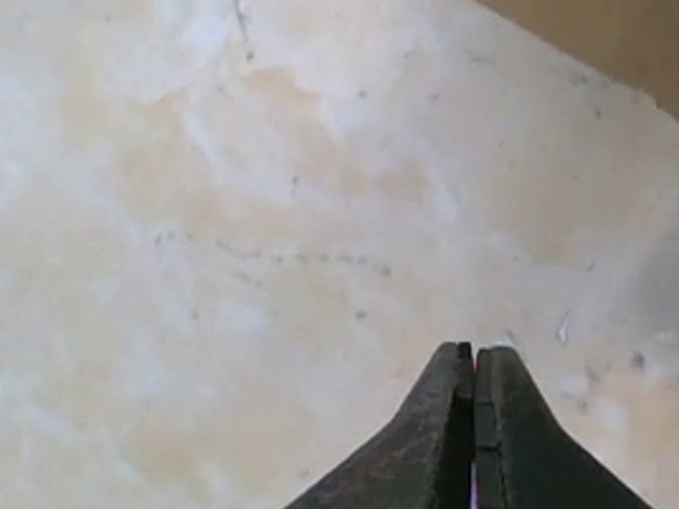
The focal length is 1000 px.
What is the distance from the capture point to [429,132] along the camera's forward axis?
0.213 metres

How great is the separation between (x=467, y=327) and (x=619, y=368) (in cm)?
3.4

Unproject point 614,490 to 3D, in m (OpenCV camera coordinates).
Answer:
(0.026, 0.022, 0.091)

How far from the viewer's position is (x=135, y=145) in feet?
0.852

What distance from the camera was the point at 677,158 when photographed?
0.183m

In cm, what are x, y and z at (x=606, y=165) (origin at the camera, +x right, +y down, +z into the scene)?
(5.3, -1.8, 19.1)

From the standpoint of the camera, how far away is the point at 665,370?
18.7cm

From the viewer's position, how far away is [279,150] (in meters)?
0.235

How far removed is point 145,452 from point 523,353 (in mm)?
111

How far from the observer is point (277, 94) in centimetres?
23.4

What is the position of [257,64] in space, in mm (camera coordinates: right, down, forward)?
(-19, -44, 237)

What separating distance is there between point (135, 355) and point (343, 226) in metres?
0.073

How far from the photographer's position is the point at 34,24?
10.89 inches

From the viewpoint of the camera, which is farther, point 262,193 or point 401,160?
point 262,193

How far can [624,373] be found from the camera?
7.57 inches

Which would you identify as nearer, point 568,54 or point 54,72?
point 568,54

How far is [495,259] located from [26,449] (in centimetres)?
15.5

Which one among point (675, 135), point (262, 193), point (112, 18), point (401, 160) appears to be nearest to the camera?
point (675, 135)

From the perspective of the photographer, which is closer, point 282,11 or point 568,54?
point 568,54

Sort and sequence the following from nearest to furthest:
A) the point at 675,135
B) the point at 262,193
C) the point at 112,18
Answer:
the point at 675,135, the point at 262,193, the point at 112,18

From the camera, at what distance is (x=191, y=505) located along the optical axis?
0.259m

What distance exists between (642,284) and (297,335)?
0.084 meters

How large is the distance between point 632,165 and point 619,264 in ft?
0.064
